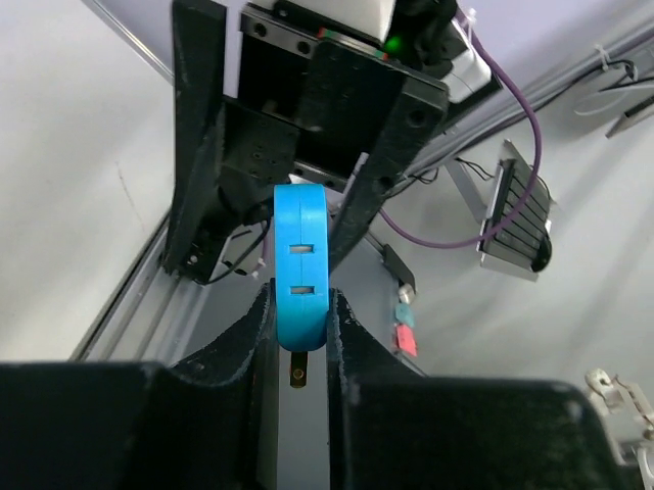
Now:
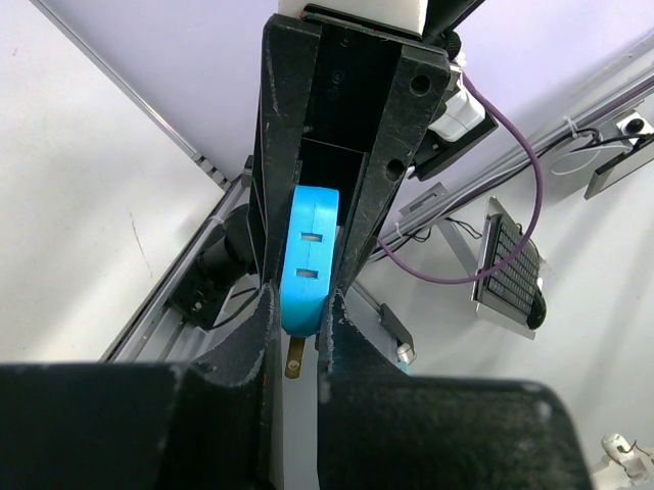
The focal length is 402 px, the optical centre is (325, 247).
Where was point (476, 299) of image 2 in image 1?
[482, 249]
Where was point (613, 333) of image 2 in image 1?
[617, 274]
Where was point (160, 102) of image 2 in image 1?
[143, 28]
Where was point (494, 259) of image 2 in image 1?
[503, 208]
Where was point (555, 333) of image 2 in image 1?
[558, 274]
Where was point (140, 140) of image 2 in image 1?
[122, 75]
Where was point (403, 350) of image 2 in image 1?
[404, 291]
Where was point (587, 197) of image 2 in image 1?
[609, 136]
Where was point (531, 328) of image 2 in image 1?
[535, 270]
